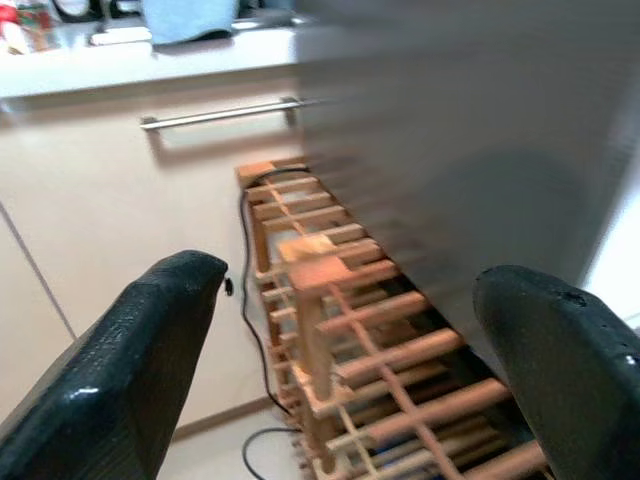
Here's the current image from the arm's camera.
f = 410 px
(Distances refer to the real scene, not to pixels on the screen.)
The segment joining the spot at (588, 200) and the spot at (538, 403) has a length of 12.8 cm.
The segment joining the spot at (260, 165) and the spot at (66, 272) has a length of 30.6 cm.
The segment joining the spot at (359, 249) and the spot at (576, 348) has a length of 32.9 cm.
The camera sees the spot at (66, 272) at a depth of 55.8 cm.
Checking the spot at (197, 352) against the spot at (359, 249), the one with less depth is the spot at (197, 352).
